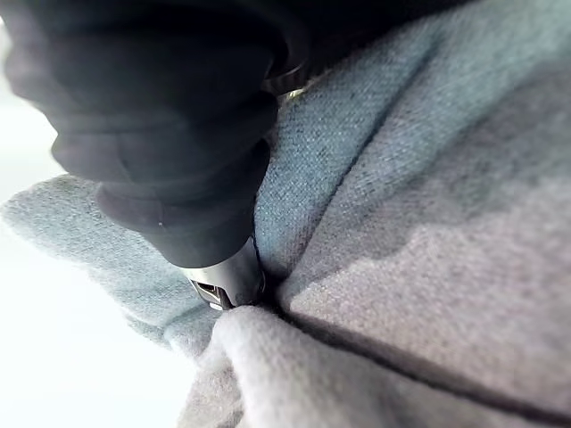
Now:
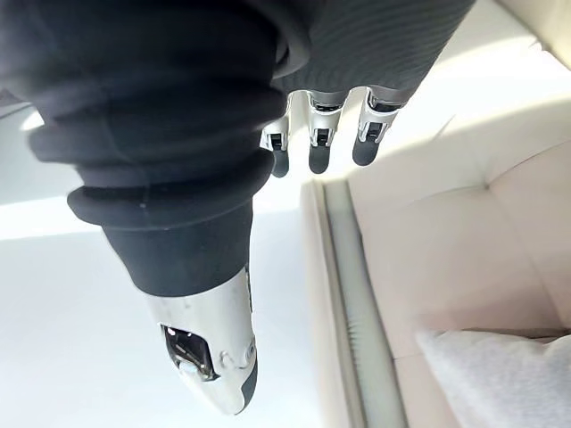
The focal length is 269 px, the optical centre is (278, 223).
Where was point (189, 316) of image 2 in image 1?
moved
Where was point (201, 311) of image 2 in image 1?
moved
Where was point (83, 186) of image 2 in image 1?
on the gripper
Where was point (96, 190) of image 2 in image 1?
on the gripper
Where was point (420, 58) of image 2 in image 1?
on the gripper
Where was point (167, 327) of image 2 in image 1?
on the gripper
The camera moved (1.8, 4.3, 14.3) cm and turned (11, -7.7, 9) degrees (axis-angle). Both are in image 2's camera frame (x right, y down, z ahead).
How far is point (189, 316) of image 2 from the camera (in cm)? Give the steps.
In image 1: it moved, so can't triangulate
Depth ≈ 6.8 cm
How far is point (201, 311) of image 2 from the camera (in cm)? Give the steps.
In image 1: it moved, so can't triangulate
Depth ≈ 6.8 cm
